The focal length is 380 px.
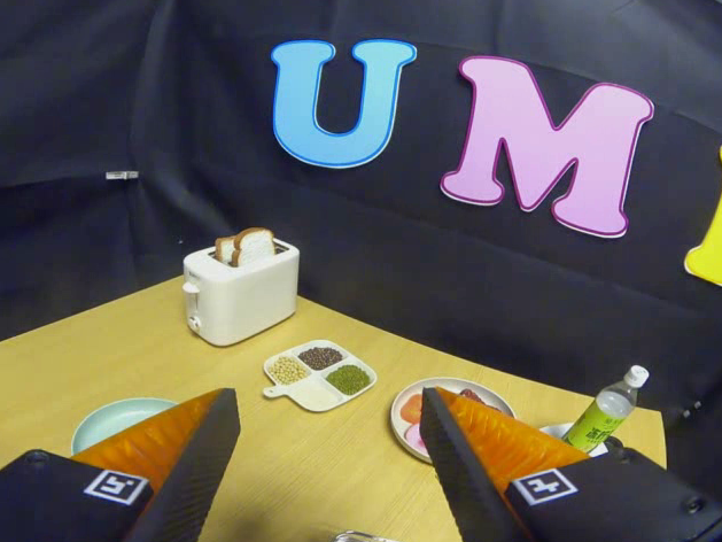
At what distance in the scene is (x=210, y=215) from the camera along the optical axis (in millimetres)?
939

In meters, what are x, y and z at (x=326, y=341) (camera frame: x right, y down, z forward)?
(-0.064, 0.154, 0.699)

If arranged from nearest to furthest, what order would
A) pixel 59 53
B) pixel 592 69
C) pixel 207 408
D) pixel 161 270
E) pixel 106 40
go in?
1. pixel 207 408
2. pixel 592 69
3. pixel 59 53
4. pixel 106 40
5. pixel 161 270

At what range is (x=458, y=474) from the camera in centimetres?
9.8

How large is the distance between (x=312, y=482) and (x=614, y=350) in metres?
0.595

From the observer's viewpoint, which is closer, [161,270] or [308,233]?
[308,233]

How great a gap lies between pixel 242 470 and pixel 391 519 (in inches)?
7.74

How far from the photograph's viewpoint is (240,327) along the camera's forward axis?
65.1cm

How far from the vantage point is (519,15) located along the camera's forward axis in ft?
1.473

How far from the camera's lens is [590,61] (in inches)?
17.04

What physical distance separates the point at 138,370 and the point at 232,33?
0.871 meters

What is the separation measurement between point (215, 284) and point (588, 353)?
2.297 ft

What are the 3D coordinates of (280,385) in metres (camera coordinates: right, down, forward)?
(-0.123, 0.206, 0.555)

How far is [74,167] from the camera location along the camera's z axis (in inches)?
29.99

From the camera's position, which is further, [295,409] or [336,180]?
[336,180]

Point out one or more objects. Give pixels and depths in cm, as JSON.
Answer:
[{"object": "toaster", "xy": [242, 291], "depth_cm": 62.3}, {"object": "teal plate", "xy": [117, 418], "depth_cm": 40.7}, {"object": "pink plate", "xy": [411, 413], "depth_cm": 53.7}]

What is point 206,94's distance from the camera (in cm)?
79.5

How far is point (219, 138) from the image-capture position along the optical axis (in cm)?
82.6
